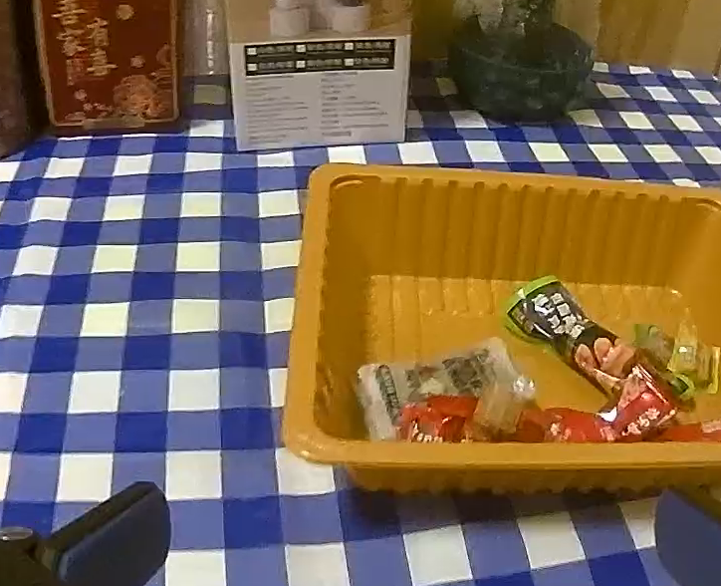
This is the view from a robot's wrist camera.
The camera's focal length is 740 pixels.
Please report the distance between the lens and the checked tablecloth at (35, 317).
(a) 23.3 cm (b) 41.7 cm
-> b
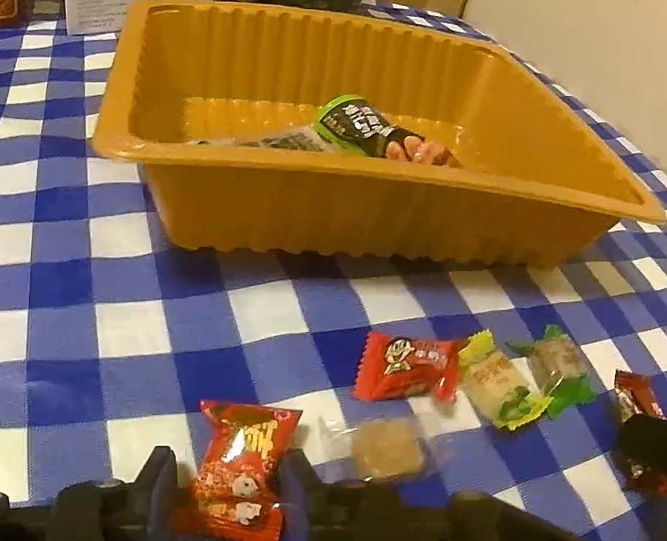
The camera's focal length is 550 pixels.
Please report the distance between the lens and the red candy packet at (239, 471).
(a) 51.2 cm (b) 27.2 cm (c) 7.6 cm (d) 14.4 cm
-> d
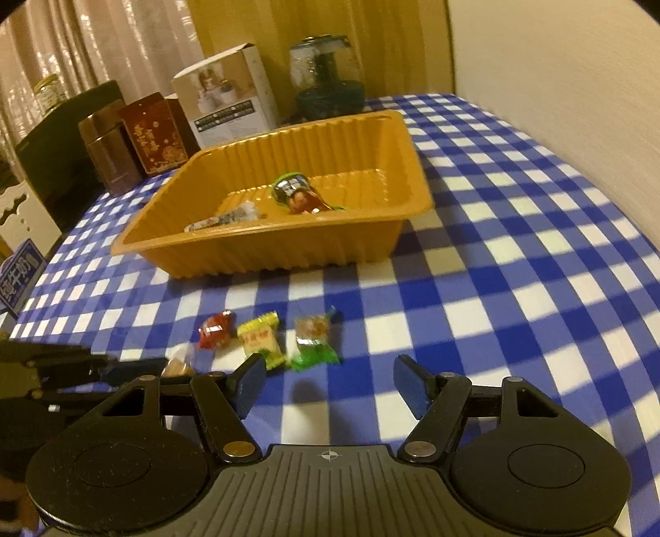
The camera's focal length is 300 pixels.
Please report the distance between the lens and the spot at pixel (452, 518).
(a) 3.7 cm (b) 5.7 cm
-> a
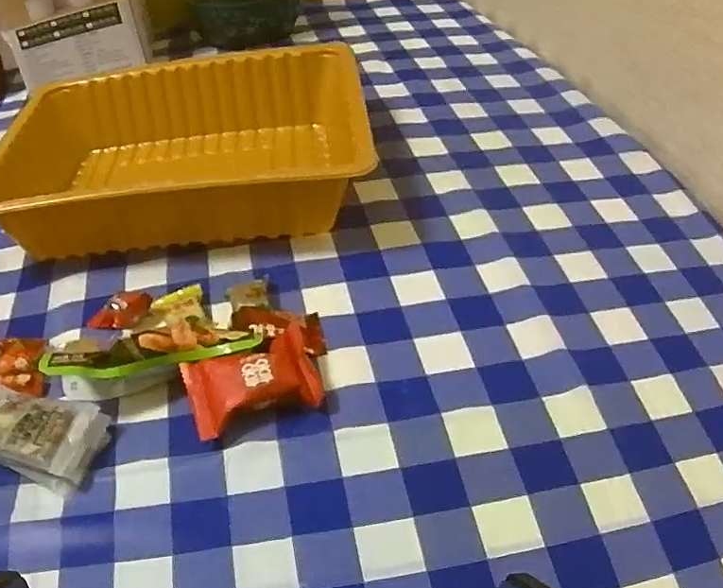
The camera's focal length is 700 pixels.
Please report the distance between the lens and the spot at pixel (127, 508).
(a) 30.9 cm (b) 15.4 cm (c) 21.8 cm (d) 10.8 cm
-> a
